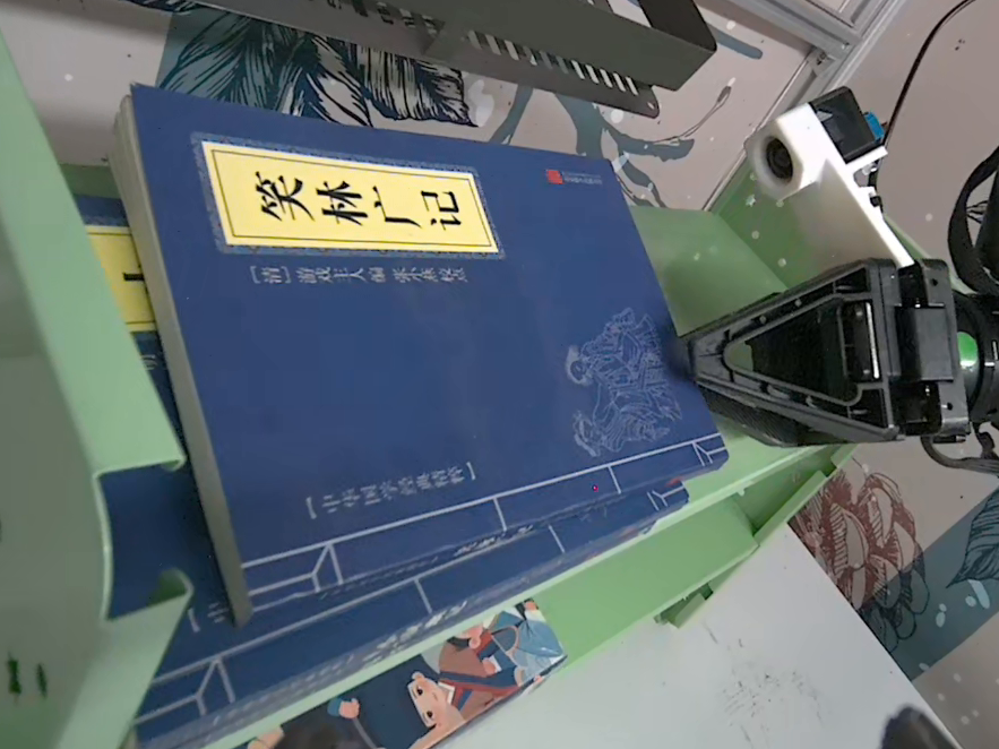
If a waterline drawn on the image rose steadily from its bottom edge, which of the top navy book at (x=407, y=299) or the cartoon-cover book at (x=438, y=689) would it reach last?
The top navy book.
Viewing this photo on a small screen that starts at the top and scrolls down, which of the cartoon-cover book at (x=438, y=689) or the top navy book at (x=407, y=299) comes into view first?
The top navy book.
